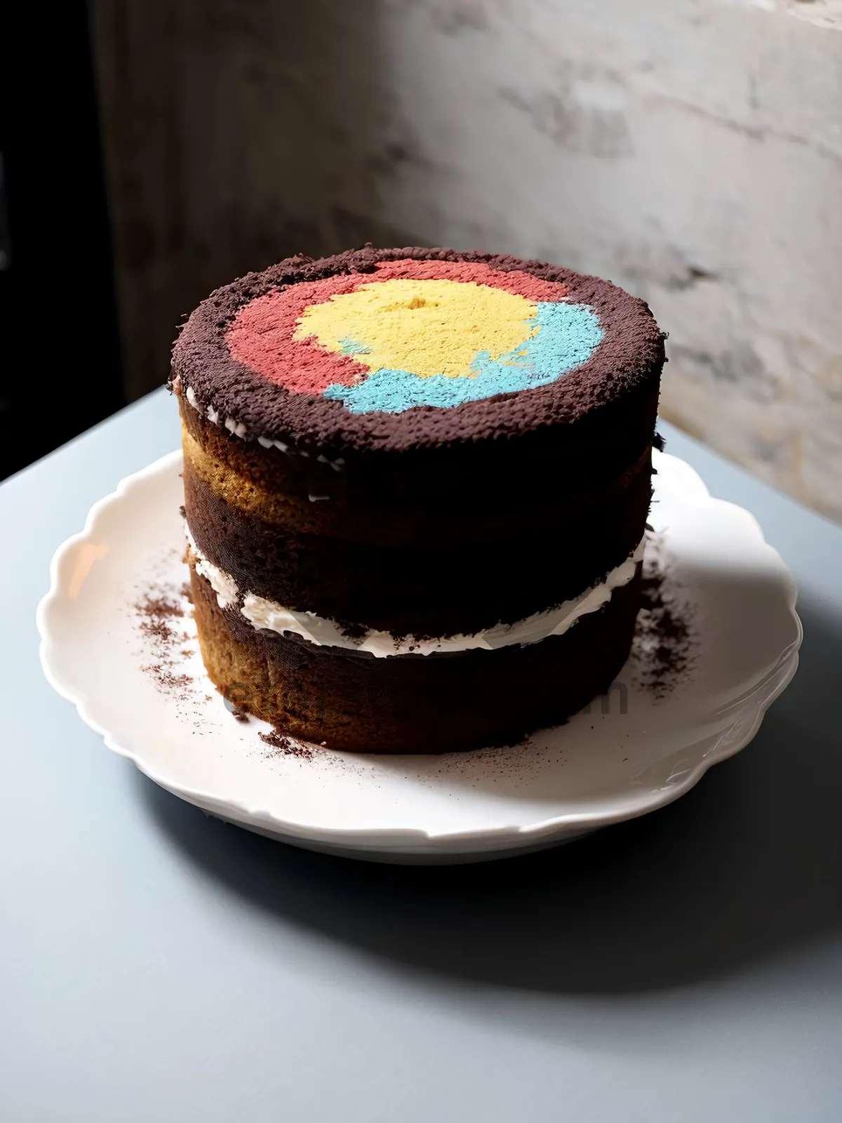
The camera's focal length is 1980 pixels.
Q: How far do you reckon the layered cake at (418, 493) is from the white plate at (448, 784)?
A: 0.101 meters
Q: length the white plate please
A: 0.239 meters
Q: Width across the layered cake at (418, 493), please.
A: 0.166 meters
